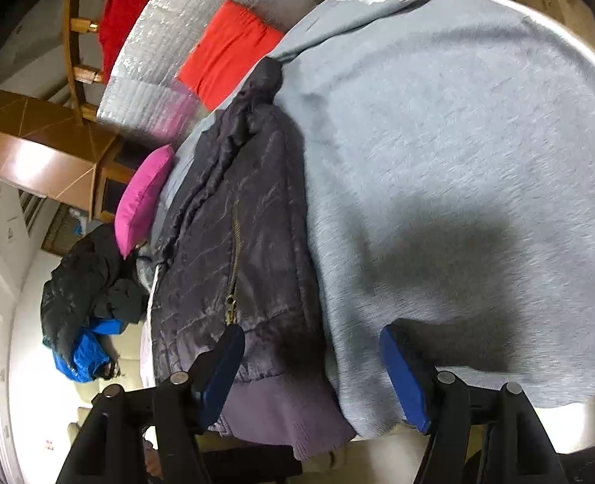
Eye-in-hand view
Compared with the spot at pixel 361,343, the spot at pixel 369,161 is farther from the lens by 3.5cm.
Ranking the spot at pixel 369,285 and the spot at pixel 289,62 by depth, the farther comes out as the spot at pixel 289,62.
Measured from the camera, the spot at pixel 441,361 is 8.8cm away.
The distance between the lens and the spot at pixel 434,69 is 13.1cm.
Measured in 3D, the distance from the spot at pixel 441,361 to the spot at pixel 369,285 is 5.6cm.
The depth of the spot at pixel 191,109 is 96.7cm.
